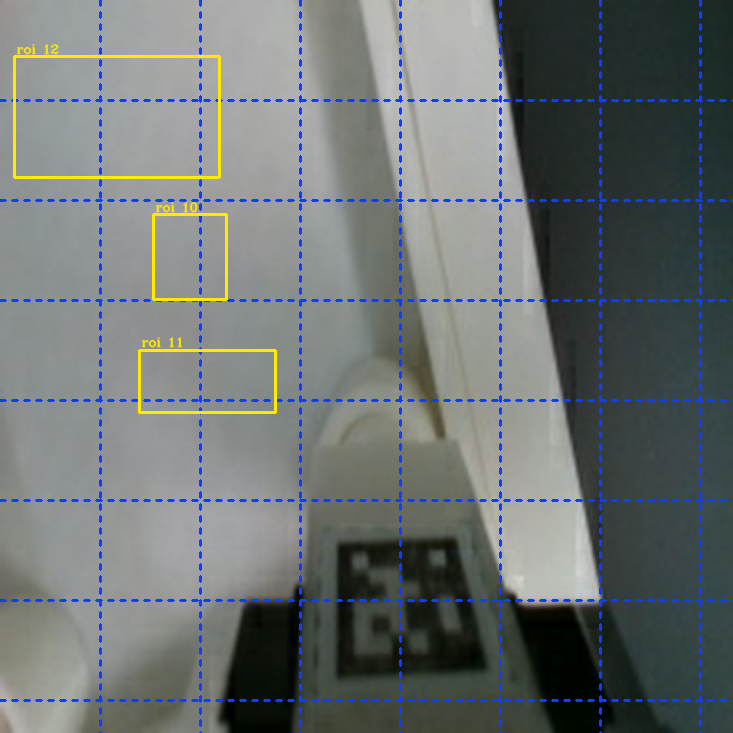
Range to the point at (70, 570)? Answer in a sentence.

The point at (70, 570) appears at a camera distance of 156 millimetres.

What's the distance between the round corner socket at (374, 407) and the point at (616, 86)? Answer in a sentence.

Between the round corner socket at (374, 407) and the point at (616, 86), the distance is 84 millimetres.

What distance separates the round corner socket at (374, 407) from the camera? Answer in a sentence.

From the lens, the round corner socket at (374, 407) is about 136 millimetres away.

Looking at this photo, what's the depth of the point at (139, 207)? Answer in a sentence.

Relative to the camera, the point at (139, 207) sits at a depth of 147 millimetres.

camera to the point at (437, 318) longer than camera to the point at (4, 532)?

No.

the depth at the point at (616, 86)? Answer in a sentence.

The distance from the camera to the point at (616, 86) comes out to 143 millimetres.

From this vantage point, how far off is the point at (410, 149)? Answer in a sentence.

In camera coordinates, the point at (410, 149) has a depth of 118 millimetres.

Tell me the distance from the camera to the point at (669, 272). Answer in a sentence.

The distance between the lens and the point at (669, 272) is 147 millimetres.

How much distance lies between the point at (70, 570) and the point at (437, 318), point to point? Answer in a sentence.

The direct distance between the point at (70, 570) and the point at (437, 318) works out to 119 millimetres.

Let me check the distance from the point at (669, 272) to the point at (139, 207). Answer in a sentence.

The distance of the point at (669, 272) from the point at (139, 207) is about 150 millimetres.

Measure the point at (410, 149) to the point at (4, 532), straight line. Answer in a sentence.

In the real scene, the point at (410, 149) and the point at (4, 532) are separated by 138 millimetres, point to point.

